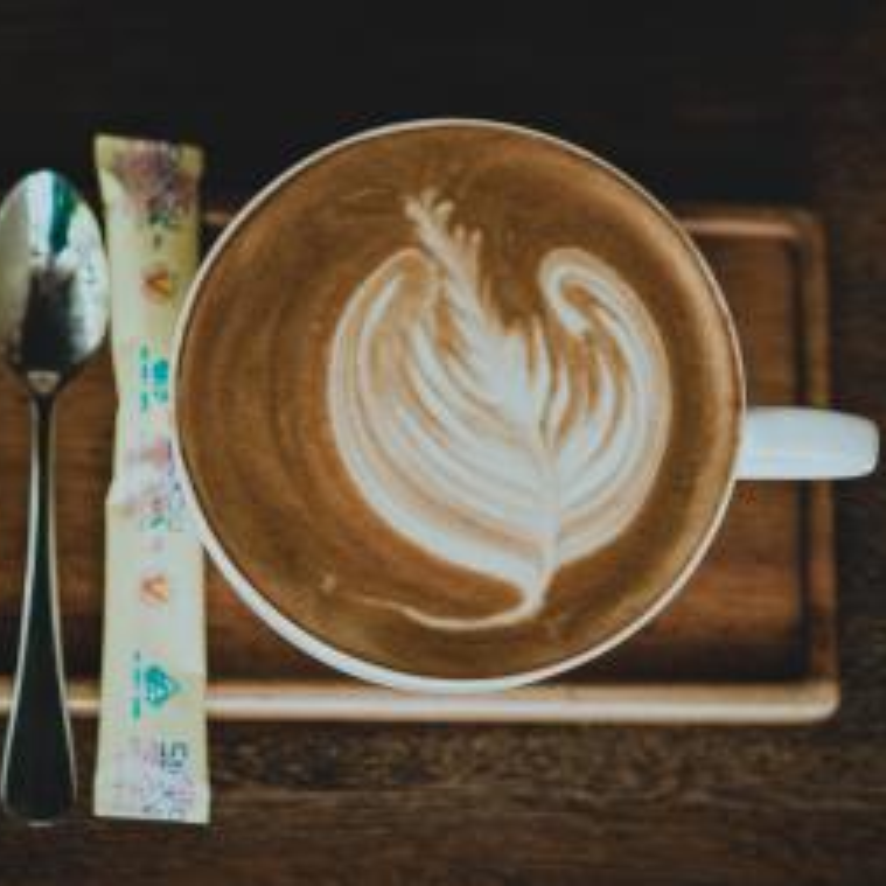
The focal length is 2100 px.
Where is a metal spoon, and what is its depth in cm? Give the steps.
Pixel: (43, 355)
Edges: (36, 817), (43, 173)
Size in the image = sqrt((43 - 36)^2 + (817 - 173)^2) = 644 px
True size: about 13.1 cm
Distance = focal length * true size / size in the image = 2100 * 13.1 / 644 = 42.7 cm
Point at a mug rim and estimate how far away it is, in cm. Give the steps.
Pixel: (320, 642)
Edges: (376, 677), (530, 131)
Size in the image = sqrt((530 - 376)^2 + (677 - 131)^2) = 567 px
True size: about 10.7 cm
Distance = focal length * true size / size in the image = 2100 * 10.7 / 567 = 39.6 cm
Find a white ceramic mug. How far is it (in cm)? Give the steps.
Pixel: (758, 457)
Edges: (183, 492), (877, 435)
Size in the image = sqrt((877 - 183)^2 + (492 - 435)^2) = 696 px
True size: about 13.4 cm
Distance = focal length * true size / size in the image = 2100 * 13.4 / 696 = 40.4 cm
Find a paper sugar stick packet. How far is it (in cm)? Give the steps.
Pixel: (152, 502)
Edges: (145, 145), (152, 817)
Size in the image = sqrt((152 - 145)^2 + (817 - 145)^2) = 672 px
True size: about 13.6 cm
Distance = focal length * true size / size in the image = 2100 * 13.6 / 672 = 42.5 cm
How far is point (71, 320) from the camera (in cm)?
42.9
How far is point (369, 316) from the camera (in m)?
0.402
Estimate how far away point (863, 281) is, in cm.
45.7
